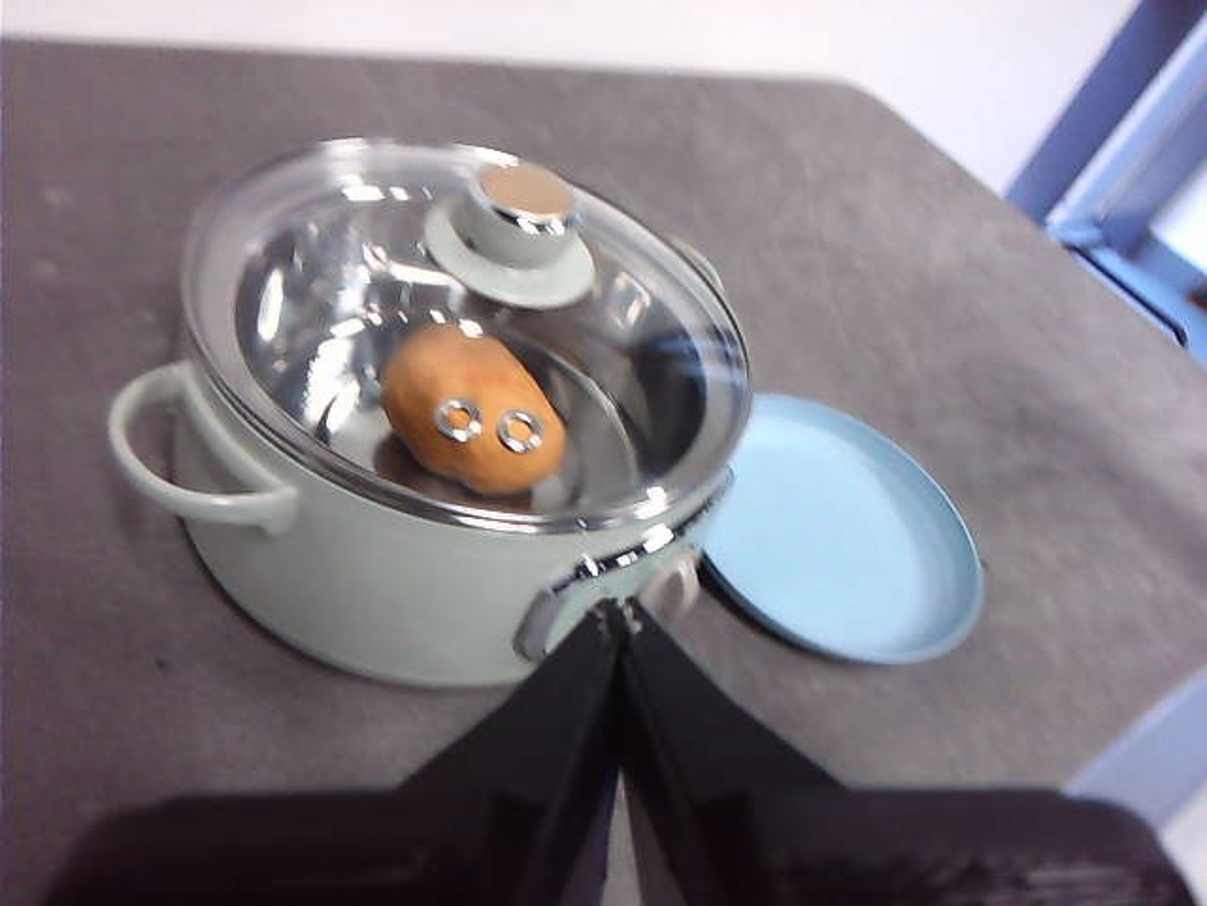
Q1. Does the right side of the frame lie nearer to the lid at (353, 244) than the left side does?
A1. No.

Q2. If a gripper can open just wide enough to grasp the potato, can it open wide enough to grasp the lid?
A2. No.

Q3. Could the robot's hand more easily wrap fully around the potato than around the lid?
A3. Yes.

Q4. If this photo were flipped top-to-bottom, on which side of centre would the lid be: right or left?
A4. Left.

